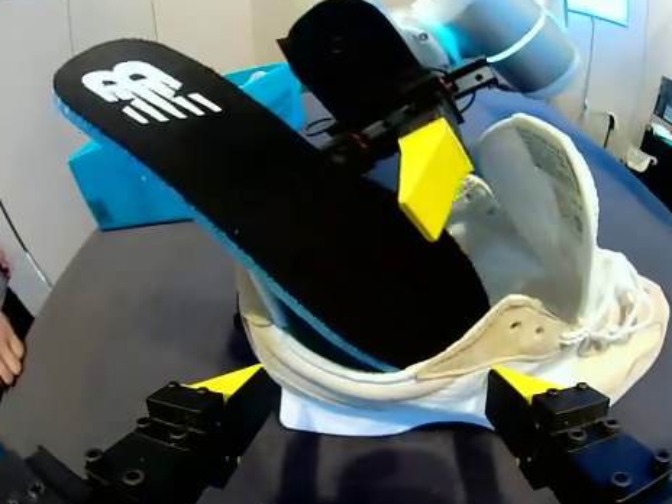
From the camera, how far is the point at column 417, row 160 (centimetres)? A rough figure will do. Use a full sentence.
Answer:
The point at column 417, row 160 appears at a camera distance of 10 cm.
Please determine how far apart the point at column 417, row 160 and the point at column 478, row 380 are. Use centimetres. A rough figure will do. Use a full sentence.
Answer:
Between the point at column 417, row 160 and the point at column 478, row 380, the distance is 9 cm.
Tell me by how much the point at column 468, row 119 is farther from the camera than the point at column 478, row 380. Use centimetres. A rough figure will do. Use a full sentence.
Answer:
From the camera, the point at column 468, row 119 is more distant than the point at column 478, row 380 by 44 cm.
